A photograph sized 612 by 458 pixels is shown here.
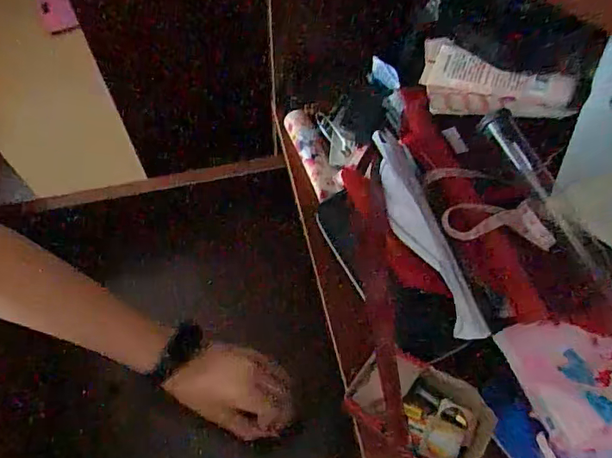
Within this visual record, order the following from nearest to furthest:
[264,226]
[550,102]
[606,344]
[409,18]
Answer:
[606,344] → [550,102] → [409,18] → [264,226]

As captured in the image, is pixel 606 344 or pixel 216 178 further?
pixel 216 178

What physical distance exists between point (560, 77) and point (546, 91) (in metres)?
0.013

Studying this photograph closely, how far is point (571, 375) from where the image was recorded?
32.6cm

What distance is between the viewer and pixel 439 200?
342 millimetres

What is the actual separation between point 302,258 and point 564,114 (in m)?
0.286

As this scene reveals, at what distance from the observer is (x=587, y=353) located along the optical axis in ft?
1.065

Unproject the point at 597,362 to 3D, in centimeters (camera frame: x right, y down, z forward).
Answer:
(18.9, 8.6, 32.0)

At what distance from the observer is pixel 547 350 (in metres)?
0.338

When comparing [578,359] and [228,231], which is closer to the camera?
[578,359]

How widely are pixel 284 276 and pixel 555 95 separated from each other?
30.8 centimetres

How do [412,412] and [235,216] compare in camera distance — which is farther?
[235,216]

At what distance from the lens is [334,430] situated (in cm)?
43.4

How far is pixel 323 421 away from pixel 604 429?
0.722 ft

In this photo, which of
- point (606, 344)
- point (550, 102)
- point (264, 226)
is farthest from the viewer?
point (264, 226)

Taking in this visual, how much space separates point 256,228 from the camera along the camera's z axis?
54.6 centimetres

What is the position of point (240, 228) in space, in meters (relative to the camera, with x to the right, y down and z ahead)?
(-0.072, 0.000, 0.548)

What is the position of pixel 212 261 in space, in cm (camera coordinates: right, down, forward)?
(-10.3, 3.6, 54.3)

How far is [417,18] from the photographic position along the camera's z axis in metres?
0.413

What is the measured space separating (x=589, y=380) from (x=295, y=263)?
29.6cm

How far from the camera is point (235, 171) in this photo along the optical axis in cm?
56.2

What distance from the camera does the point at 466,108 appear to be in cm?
37.6
